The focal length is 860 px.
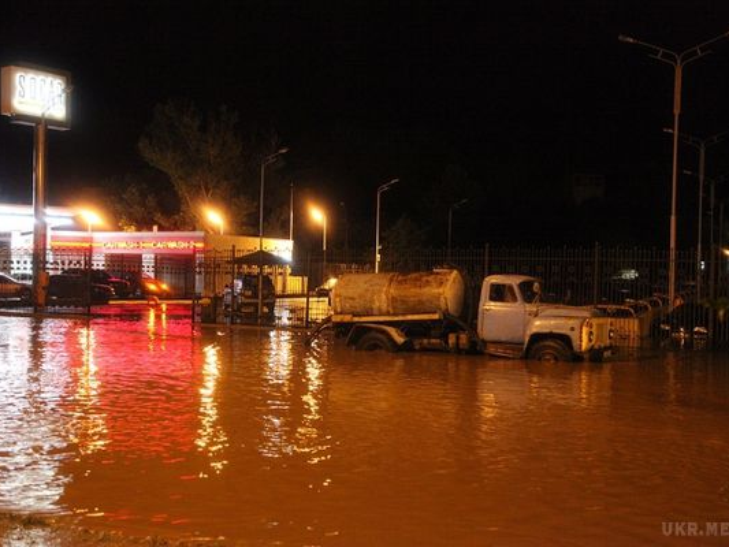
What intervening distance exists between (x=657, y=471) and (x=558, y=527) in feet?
8.62

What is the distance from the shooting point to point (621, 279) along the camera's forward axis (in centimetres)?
3094

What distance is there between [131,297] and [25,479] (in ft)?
131

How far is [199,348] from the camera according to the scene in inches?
889

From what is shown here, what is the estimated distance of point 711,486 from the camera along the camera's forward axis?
28.7 ft

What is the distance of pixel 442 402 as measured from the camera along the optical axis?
45.5 feet

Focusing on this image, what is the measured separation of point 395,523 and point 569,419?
231 inches

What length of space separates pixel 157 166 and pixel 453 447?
55.8 metres

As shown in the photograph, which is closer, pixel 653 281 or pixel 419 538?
pixel 419 538

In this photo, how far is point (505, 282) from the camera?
19779 millimetres

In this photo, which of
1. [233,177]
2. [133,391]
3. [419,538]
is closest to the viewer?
[419,538]

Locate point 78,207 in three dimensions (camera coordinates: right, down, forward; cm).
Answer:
(-2164, -502, 6491)

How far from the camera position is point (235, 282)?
108ft

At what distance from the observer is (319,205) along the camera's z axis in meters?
72.9

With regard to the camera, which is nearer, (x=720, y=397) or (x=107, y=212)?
(x=720, y=397)

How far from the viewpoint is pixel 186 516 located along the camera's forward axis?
24.3ft

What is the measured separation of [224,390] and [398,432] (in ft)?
15.1

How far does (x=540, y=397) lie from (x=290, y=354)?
8.42 metres

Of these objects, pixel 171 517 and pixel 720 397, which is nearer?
pixel 171 517

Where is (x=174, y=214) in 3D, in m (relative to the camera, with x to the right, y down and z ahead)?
(-14.69, -4.60, 66.25)

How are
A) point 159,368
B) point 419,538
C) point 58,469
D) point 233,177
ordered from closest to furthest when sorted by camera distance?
point 419,538
point 58,469
point 159,368
point 233,177

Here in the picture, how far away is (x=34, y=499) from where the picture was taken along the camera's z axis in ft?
25.6

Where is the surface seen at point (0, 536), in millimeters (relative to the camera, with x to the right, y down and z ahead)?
(-2846, 2059, 6703)
